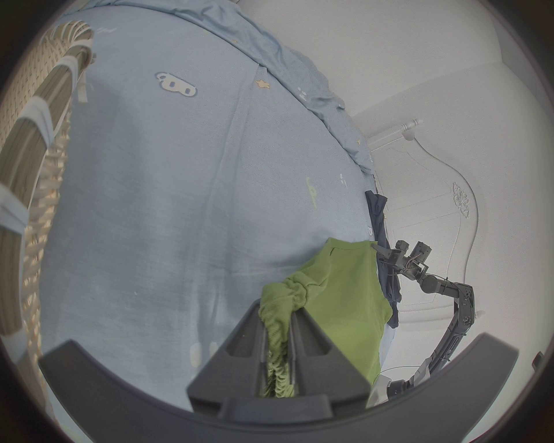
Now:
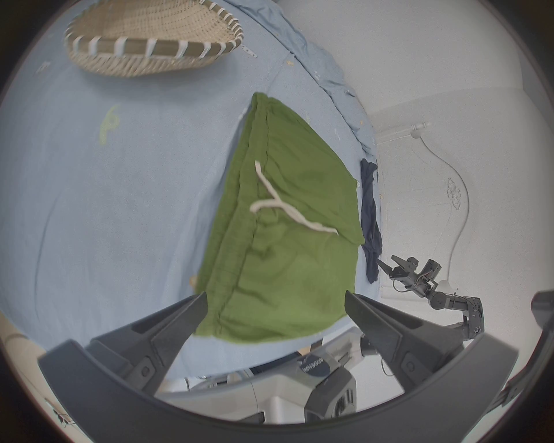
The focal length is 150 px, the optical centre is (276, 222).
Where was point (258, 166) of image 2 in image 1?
moved
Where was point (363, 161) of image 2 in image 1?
[368, 193]
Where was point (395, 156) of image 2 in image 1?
[391, 165]
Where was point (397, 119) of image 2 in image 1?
[384, 120]
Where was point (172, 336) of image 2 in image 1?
on the gripper
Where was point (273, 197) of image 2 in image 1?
moved
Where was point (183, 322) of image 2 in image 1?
on the gripper
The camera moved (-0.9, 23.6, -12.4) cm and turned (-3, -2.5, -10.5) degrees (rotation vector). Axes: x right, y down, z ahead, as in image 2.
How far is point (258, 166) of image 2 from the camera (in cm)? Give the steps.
Same point in image 1: it moved, so can't triangulate
Estimated depth ≈ 18.9 cm
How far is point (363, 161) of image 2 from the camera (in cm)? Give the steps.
Same point in image 1: (368, 193)
Lens distortion: too large to triangulate
Estimated depth ≈ 64.9 cm
